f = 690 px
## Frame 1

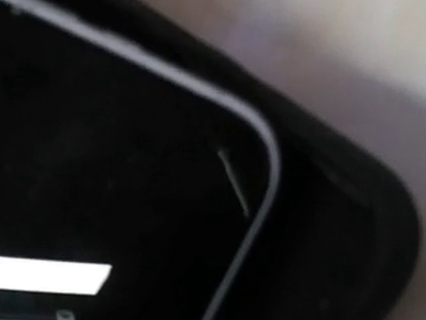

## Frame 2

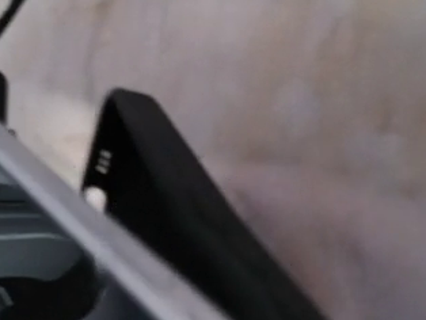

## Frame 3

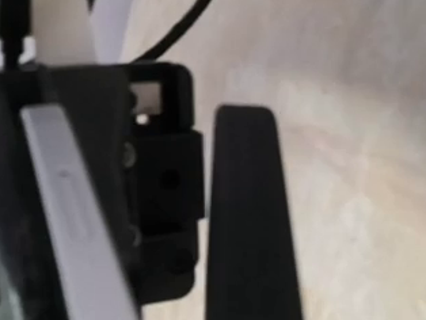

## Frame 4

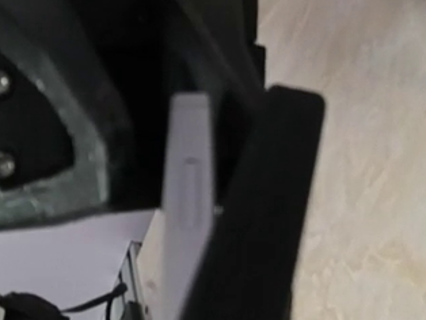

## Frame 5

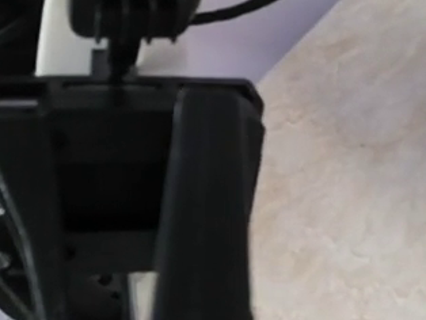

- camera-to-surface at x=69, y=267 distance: 23.5 centimeters
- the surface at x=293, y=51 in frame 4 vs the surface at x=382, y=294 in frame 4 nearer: The surface at x=382, y=294 in frame 4
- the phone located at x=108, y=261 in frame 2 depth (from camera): 8.5 centimeters
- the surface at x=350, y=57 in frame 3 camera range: 27.5 centimeters
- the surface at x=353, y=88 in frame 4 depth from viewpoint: 39.4 centimeters
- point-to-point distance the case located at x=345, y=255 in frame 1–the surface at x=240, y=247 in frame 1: 1.7 centimeters
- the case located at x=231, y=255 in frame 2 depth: 9.4 centimeters
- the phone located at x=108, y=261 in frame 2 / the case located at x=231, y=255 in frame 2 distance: 1.8 centimeters
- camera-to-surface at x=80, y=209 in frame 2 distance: 9.7 centimeters
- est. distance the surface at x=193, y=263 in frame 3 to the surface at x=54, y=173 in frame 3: 9.7 centimeters
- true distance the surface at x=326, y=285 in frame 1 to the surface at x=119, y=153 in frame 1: 4.0 centimeters
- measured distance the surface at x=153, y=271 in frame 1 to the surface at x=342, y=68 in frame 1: 5.2 centimeters
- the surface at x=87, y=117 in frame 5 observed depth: 20.9 centimeters
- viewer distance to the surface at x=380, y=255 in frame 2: 16.0 centimeters
